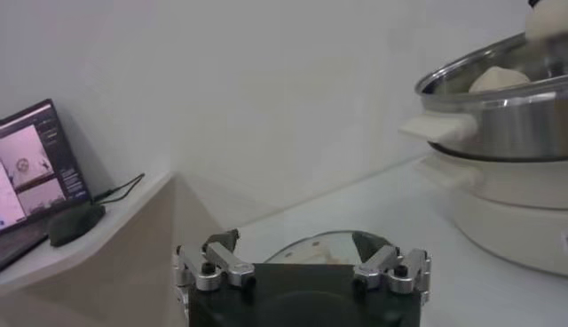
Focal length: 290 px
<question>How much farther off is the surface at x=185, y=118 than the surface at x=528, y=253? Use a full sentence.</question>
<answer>The depth of the surface at x=185, y=118 exceeds that of the surface at x=528, y=253 by 35.4 centimetres.</answer>
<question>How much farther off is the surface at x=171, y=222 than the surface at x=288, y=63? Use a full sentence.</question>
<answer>The depth of the surface at x=171, y=222 exceeds that of the surface at x=288, y=63 by 10.6 centimetres.</answer>
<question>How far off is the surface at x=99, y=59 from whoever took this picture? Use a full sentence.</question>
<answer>By my estimate, the surface at x=99, y=59 is 62.9 centimetres from the camera.</answer>
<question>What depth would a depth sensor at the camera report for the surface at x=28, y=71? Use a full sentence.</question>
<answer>Seen from the camera, the surface at x=28, y=71 lies at a depth of 63.5 centimetres.</answer>
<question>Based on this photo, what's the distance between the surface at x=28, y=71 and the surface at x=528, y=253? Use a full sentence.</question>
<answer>The surface at x=28, y=71 and the surface at x=528, y=253 are 93.7 centimetres apart.</answer>
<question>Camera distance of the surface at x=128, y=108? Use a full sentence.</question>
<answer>The estimated depth of the surface at x=128, y=108 from the camera is 66.0 centimetres.</answer>
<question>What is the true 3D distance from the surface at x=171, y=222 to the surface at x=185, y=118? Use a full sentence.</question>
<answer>The distance of the surface at x=171, y=222 from the surface at x=185, y=118 is about 26.9 centimetres.</answer>
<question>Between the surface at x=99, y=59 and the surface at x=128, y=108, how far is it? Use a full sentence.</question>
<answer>The surface at x=99, y=59 lies at a distance from the surface at x=128, y=108 of about 11.5 centimetres.</answer>
